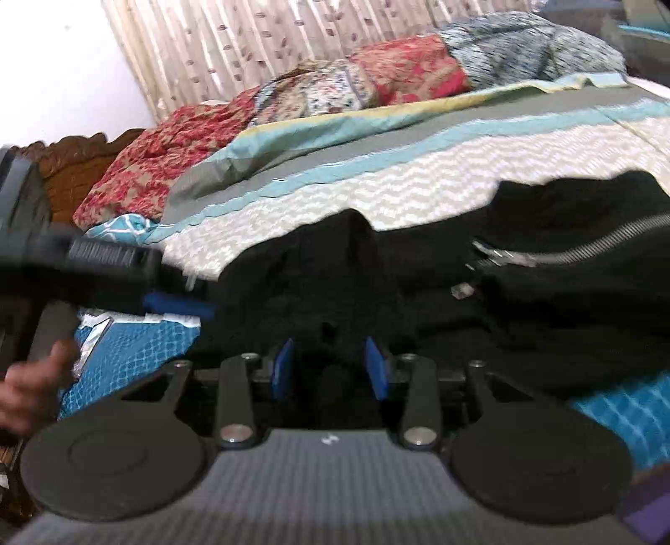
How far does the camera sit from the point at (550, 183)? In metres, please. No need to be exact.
0.17 metres.
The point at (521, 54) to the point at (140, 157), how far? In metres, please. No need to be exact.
1.31 metres.
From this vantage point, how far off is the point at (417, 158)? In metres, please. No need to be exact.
0.44 metres.
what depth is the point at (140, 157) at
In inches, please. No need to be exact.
40 inches.
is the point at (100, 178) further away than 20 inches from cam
Yes.
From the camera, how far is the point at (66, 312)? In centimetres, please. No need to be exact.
12 centimetres.
